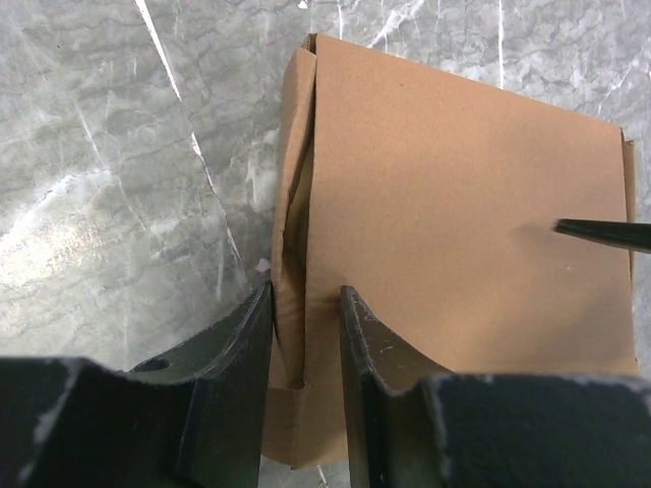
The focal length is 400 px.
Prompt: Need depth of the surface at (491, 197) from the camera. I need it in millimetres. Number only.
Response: 184

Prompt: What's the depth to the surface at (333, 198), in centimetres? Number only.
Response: 15.0

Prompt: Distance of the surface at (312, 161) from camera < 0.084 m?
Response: No.

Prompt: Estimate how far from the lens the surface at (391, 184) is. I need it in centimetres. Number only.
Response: 16.1

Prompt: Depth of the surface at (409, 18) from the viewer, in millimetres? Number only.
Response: 207

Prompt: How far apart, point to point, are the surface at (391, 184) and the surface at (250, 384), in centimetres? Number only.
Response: 10.0

